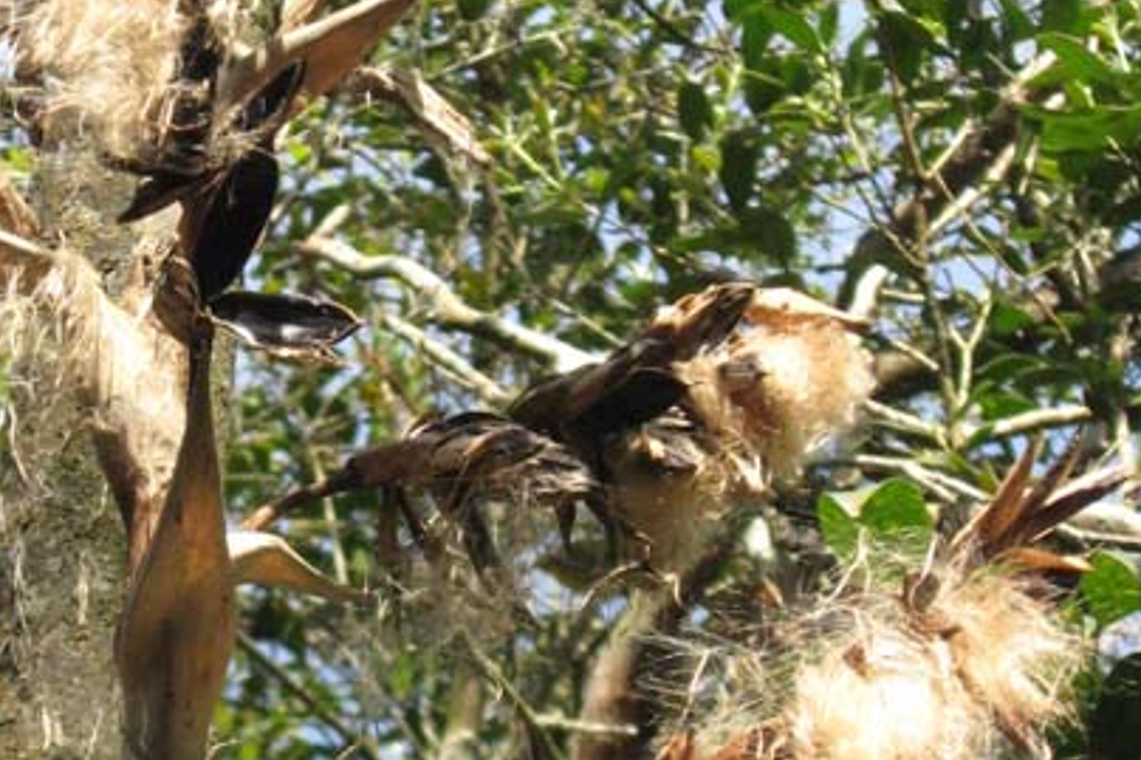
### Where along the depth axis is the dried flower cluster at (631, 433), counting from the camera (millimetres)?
around 1301 millimetres

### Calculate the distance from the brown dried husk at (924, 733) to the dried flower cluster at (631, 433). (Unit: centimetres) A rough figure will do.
around 14 centimetres

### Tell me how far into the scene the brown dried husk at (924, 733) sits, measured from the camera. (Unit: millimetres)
around 1239 millimetres

